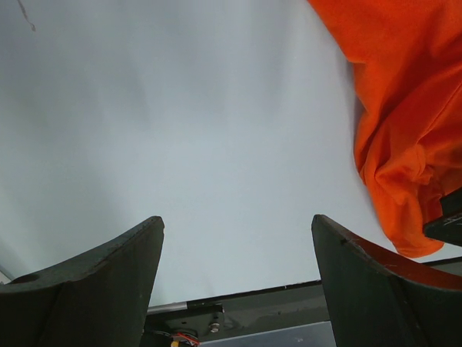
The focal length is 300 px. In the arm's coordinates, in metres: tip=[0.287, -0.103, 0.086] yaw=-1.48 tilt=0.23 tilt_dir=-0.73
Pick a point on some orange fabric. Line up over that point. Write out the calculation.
Orange fabric: pixel (414, 50)
Going straight down, the gripper lands at: (217, 138)
Error right in the image ≈ 0.118 m
Error up in the image ≈ 0.054 m
Image right, in the arm's axes = (cos(yaw), sin(yaw)) = (cos(-1.48), sin(-1.48)) = (0.091, -0.996)
Image up, in the arm's axes = (-sin(yaw), cos(yaw)) = (0.996, 0.091)
Move = error right × image right + error up × image up = 0.118 × (0.091, -0.996) + 0.054 × (0.996, 0.091) = (0.065, -0.113) m
New position = tip + move = (0.287, -0.103) + (0.065, -0.113) = (0.352, -0.216) m
Distance to move = √(0.065² + (-0.113)²) = 0.130 m
Lined up already (within 0.02 m)? 0.130 ≥ 0.02, so no
